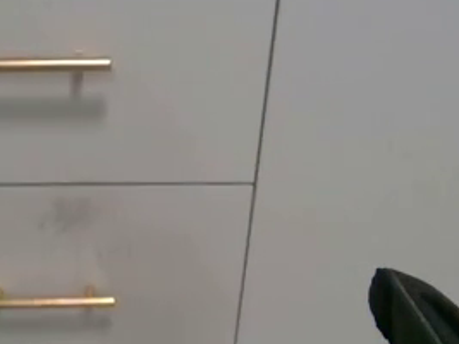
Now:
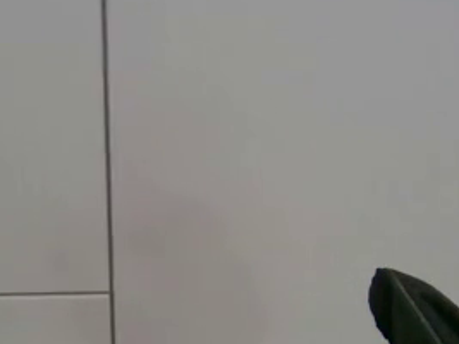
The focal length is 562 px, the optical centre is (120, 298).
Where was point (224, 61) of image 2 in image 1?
[349, 14]
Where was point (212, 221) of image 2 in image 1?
[328, 127]
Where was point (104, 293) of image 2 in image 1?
[249, 184]
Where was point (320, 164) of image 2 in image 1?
[404, 86]
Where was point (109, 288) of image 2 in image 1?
[253, 179]
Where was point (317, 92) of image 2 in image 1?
[406, 35]
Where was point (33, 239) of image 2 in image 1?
[207, 139]
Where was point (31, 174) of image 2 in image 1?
[214, 91]
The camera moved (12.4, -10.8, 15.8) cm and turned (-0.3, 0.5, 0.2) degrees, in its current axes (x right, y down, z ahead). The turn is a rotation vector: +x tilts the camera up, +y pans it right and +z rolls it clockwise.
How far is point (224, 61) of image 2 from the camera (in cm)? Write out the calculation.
Same point in image 1: (349, 14)
Lens distortion: too large to triangulate
Estimated depth: about 28.0 cm
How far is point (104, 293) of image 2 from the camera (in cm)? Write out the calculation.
Same point in image 1: (249, 184)
Lens distortion: small
Corrected for the turn = (249, 184) rotated by (0.3, -0.5, -0.2) degrees = (244, 181)
Parallax in x = 244 - 104 = 140 px
Pixels from centre = 244 - 120 = 124 px
Depth = (focal length * move right - pixels from centre * move ahead) / parallax = (562 * 12.4 - 124 * 15.8) / 140 = (6968.8 - 1959.2) / 140 = 5009.6 / 140 = 35.8 cm
